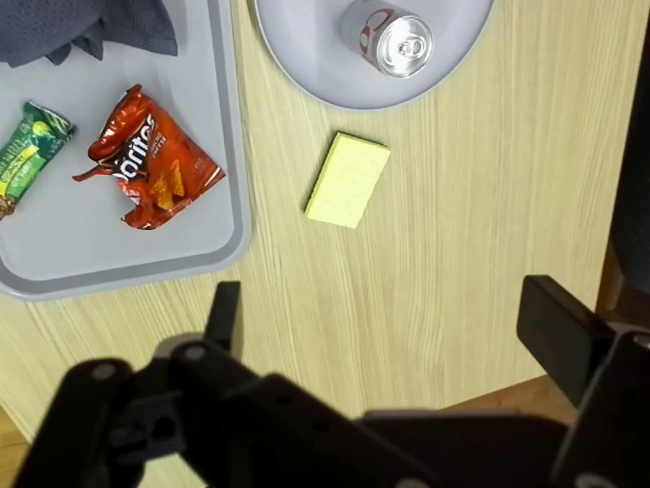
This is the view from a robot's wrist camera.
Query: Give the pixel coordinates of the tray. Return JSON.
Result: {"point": [83, 242]}
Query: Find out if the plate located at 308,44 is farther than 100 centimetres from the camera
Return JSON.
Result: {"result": false}
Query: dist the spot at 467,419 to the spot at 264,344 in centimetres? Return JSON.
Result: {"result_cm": 66.4}
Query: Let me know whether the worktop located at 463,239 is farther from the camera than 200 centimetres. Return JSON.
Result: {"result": false}
